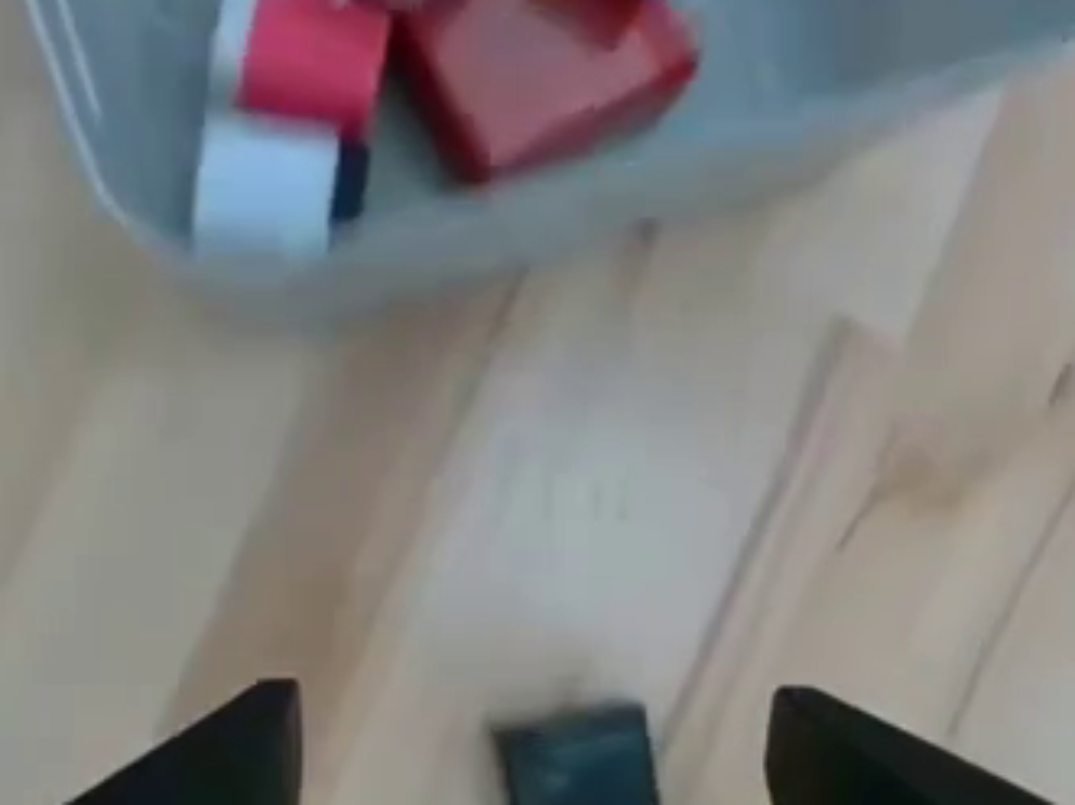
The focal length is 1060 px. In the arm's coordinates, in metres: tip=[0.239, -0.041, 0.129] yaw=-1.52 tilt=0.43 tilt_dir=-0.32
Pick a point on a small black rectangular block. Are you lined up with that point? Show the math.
Small black rectangular block: pixel (579, 754)
Spot straight below the gripper: (385, 652)
Gap right in the picture ~ 0.043 m
Gap up in the picture ~ -0.023 m
Picture right, in the arm's axes = (cos(yaw), sin(yaw)) = (cos(-1.52), sin(-1.52)) = (0.051, -0.999)
Picture up, in the arm's axes = (-sin(yaw), cos(yaw)) = (0.999, 0.051)
Move = gap right * picture right + gap up * picture up = 0.043 * (0.051, -0.999) + (-0.023) * (0.999, 0.051) = (-0.021, -0.044) m
Goal = tip + move = (0.239, -0.041) + (-0.021, -0.044) = (0.218, -0.085) m
Distance to move = sqrt((-0.021)**2 + (-0.044)**2) = 0.049 m
Lined up (within 0.02 m)? 0.049 >= 0.02, so no
